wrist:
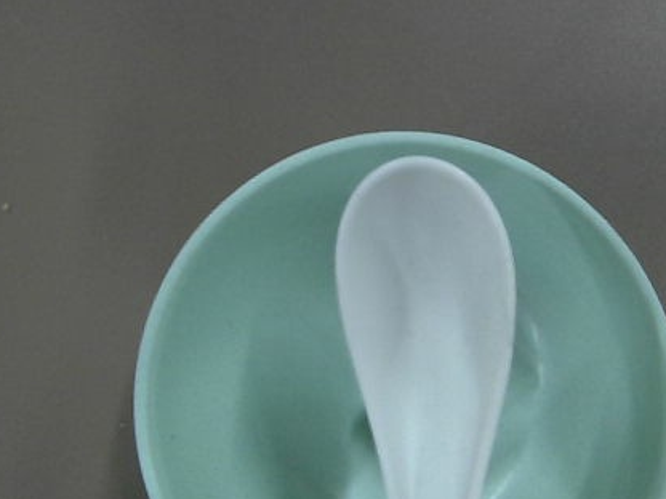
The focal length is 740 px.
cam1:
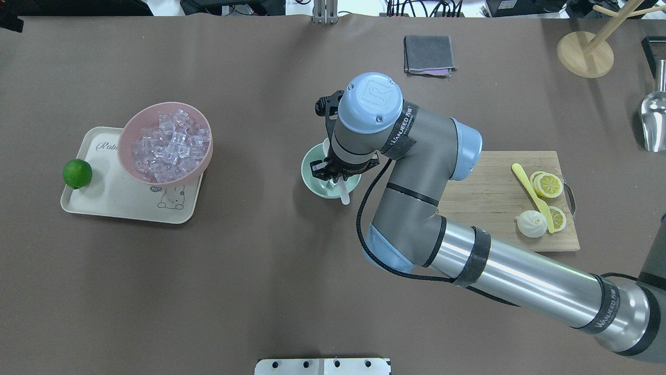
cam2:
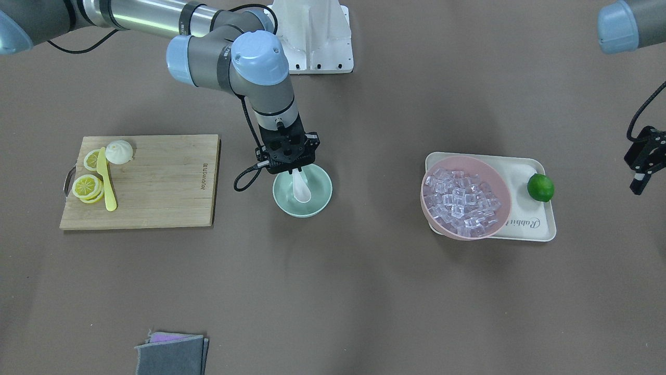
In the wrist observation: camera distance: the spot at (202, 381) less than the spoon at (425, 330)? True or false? false
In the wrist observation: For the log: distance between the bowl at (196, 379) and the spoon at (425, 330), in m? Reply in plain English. In the real scene, the bowl at (196, 379) and the spoon at (425, 330) are separated by 0.075 meters, point to point.
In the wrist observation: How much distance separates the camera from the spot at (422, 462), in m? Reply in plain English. The spot at (422, 462) lies at roughly 0.156 meters from the camera.
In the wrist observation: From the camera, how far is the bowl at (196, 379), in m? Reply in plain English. The bowl at (196, 379) is at a depth of 0.208 meters.
